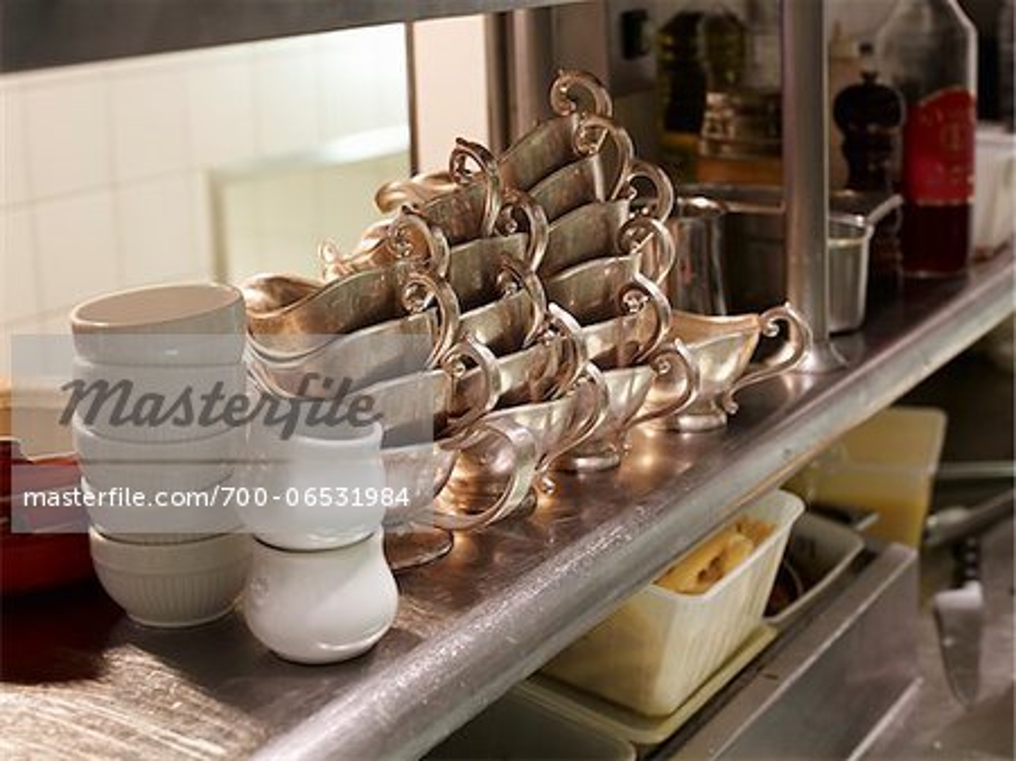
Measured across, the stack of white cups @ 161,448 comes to 0.09 metres.
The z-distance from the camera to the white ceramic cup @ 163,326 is 1.34 metres.
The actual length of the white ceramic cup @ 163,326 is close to 0.09 metres.
